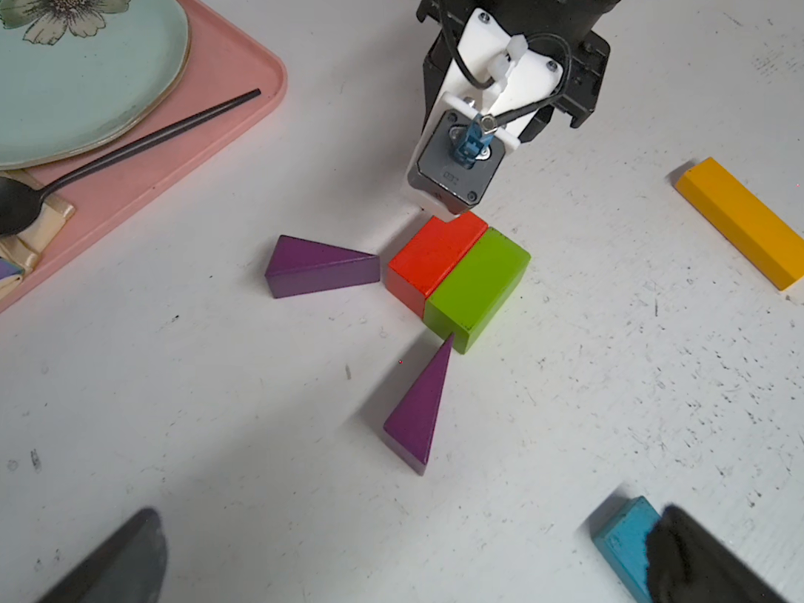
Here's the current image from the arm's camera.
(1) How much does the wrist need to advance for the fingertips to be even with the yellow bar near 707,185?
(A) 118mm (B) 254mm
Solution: B
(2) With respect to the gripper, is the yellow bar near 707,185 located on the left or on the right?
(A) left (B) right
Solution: B
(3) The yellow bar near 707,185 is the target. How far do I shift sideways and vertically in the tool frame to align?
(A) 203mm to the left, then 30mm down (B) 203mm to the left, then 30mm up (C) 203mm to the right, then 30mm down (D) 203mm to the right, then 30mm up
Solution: C
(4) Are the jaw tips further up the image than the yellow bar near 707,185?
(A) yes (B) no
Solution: B
